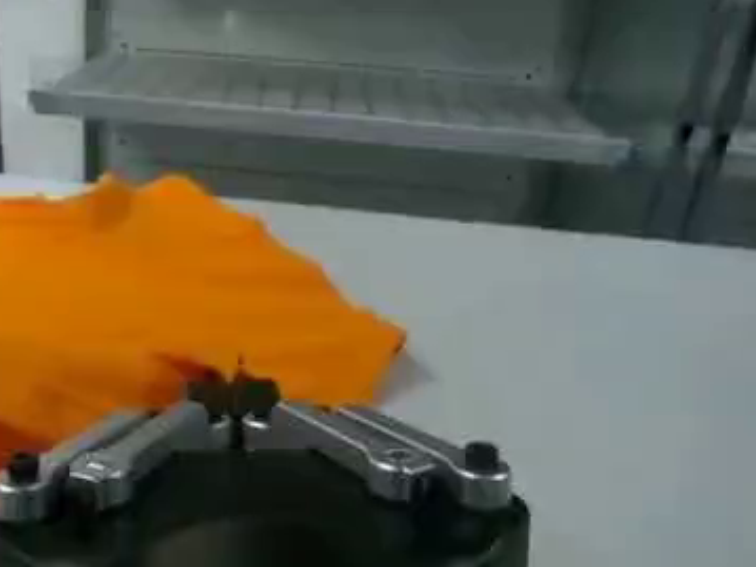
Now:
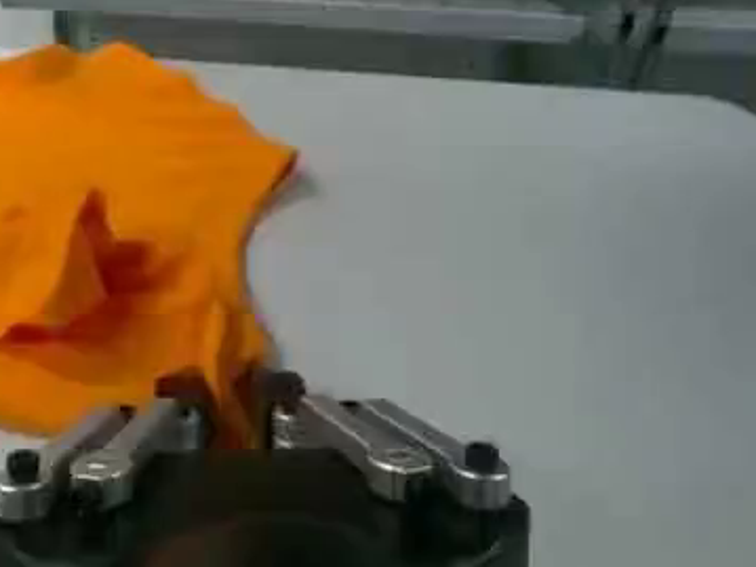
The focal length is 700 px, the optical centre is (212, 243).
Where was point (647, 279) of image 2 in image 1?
out of view
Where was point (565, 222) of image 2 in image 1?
[691, 430]
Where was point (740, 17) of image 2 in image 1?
out of view
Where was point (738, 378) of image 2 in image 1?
out of view
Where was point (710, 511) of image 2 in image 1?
out of view
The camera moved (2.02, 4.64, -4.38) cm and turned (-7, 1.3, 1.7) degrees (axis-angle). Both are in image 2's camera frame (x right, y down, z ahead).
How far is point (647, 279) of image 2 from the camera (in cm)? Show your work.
Same point in image 1: out of view, so can't triangulate
Depth by eye ≈ 30.2 cm
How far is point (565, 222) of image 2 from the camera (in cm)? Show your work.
Same point in image 1: (691, 430)
Lens distortion: small
Corrected for the turn = (691, 430) rotated by (7, -1.3, -1.7) degrees = (661, 325)
Parallax in y = 325 − 222 = 103 px
Pixels from centre = 325 − 243 = 82 px
Depth = (focal length × move down − pixels from centre × move ahead) ÷ parallax = (700 × 4.64 − 82 × (-4.38)) ÷ 103 = (3248 − (-359.16)) ÷ 103 = 3607.16 ÷ 103 = 35.0 cm
